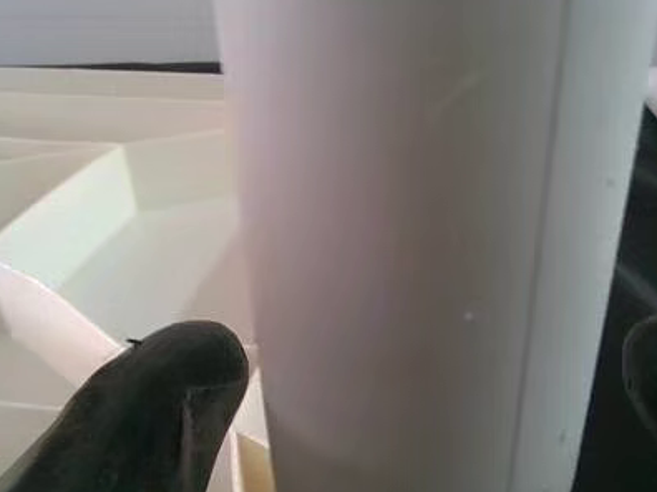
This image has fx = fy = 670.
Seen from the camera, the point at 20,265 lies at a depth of 0.241 metres.
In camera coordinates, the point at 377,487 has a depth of 0.061 metres.
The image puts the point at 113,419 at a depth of 0.070 metres.
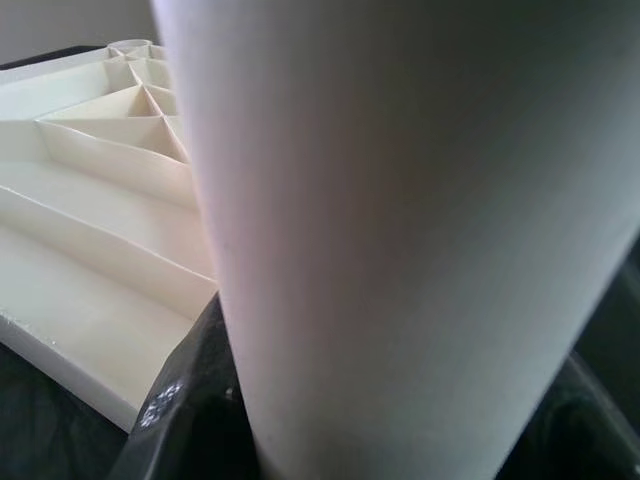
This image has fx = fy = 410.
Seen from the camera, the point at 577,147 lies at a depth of 0.043 metres.
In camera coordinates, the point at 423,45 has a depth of 0.039 metres.
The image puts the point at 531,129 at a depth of 0.042 metres.
